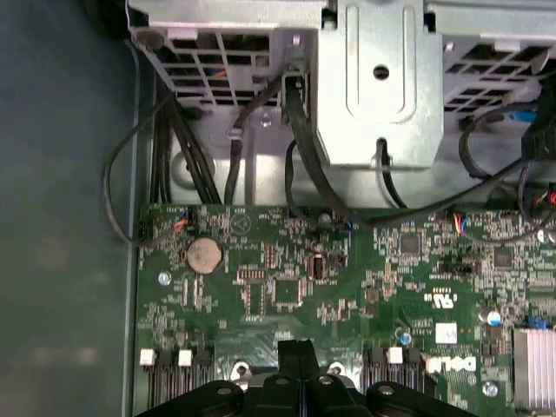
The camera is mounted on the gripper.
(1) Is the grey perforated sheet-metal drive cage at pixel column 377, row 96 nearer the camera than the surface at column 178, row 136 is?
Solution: yes
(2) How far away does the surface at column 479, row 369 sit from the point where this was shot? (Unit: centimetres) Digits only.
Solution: 20.5
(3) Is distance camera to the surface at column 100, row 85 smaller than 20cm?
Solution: yes
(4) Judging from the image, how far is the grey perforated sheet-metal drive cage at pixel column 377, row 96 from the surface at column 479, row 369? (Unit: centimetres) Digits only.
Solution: 17.9
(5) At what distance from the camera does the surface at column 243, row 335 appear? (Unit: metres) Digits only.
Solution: 0.202
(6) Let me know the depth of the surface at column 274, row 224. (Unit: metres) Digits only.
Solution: 0.207
